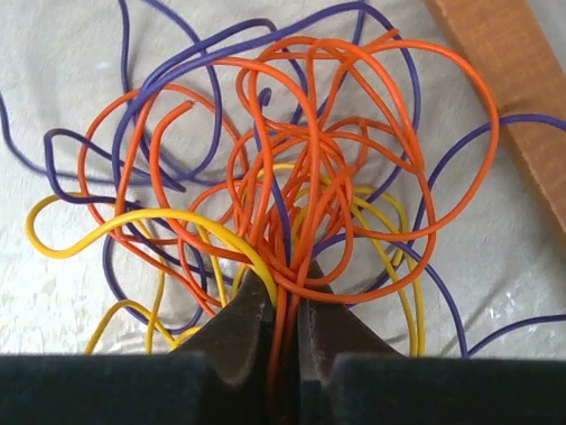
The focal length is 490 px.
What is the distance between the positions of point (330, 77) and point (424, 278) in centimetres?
7.1

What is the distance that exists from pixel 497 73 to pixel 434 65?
0.026 meters

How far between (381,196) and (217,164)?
0.174 ft

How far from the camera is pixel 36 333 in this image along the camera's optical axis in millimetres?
170

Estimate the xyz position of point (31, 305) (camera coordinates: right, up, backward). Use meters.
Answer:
(-0.087, -0.032, -0.169)

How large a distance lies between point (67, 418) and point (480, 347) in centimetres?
15.5

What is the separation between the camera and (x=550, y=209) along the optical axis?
0.131 metres

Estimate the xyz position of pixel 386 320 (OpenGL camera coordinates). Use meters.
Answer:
(0.035, -0.036, -0.162)

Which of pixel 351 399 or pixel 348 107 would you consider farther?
pixel 348 107

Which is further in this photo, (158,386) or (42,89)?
(42,89)

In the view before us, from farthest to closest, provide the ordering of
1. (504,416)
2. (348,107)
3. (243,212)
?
(348,107) > (243,212) > (504,416)

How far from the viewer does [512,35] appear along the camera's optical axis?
0.123m

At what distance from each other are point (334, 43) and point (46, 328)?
13.5 centimetres

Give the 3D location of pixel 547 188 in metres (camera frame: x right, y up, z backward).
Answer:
(0.071, 0.006, -0.129)

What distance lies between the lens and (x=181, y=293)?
0.165m

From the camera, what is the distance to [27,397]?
33 millimetres

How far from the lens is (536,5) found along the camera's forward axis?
13.5 cm

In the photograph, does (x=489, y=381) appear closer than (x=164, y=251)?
Yes

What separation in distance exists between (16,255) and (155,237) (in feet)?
0.164

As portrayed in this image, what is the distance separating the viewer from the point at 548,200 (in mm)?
130

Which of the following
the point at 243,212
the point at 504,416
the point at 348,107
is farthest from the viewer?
the point at 348,107

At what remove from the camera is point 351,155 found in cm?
15.3

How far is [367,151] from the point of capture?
151mm
